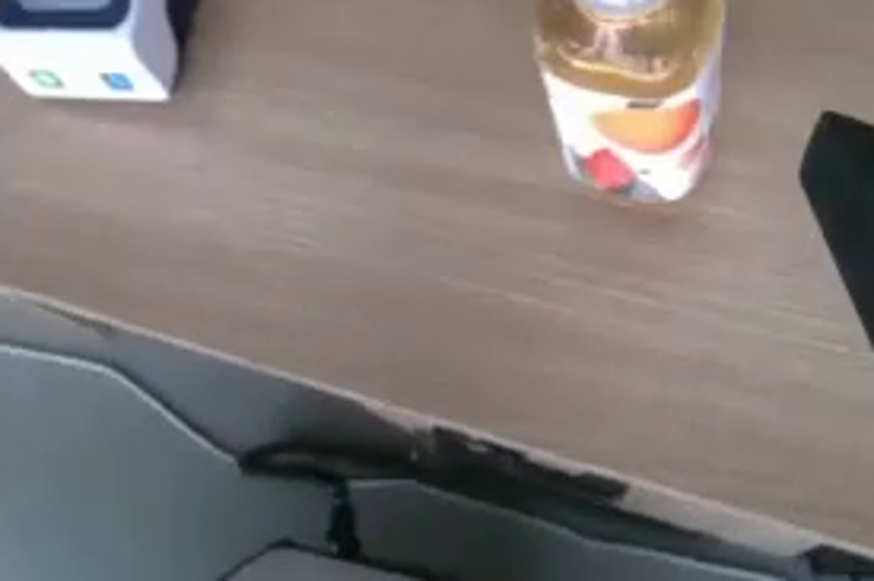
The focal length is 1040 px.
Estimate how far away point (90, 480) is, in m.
1.294
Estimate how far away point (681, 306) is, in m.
0.457
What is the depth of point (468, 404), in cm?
47.1
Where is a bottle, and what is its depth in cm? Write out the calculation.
Location: (627, 39)
Edges: (538, 36), (719, 47)
Size in pixels = √((719 - 538)² + (47 - 36)²) = 181 px
Real size ≈ 6.1 cm
Distance from the camera = focal length × real size / size in pixels = 1040 × 6.1 / 181 = 35.0 cm
